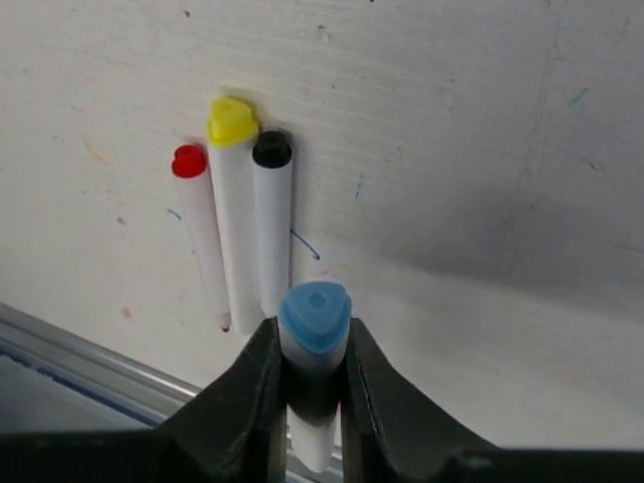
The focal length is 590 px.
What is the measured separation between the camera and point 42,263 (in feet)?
0.897

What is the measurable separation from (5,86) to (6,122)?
18 millimetres

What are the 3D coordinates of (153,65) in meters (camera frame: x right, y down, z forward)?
(-0.043, -0.045, 0.148)

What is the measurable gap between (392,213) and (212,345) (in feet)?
0.433

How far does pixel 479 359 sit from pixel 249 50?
4.25 inches

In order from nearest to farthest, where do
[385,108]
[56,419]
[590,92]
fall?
1. [590,92]
2. [385,108]
3. [56,419]

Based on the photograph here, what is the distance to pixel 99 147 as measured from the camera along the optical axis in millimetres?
185

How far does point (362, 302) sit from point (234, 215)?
47 mm

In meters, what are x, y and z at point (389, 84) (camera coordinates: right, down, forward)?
(0.014, -0.033, 0.121)

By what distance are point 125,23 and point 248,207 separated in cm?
5.8

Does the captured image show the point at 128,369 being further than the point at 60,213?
Yes

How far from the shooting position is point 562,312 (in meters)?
0.146

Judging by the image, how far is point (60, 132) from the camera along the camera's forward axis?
0.622 ft

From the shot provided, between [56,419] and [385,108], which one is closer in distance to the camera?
[385,108]

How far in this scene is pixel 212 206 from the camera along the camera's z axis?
0.175 m

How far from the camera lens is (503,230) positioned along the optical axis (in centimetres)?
13.5

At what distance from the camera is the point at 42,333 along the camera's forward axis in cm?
34.0

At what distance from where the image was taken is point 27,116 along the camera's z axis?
0.192 metres

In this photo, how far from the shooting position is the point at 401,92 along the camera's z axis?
12.1cm

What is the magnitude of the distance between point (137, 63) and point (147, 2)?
0.066 ft

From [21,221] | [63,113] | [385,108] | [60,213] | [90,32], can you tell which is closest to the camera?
[385,108]

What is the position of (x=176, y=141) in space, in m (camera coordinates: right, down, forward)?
(-0.041, -0.028, 0.166)

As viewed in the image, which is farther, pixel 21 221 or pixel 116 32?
pixel 21 221
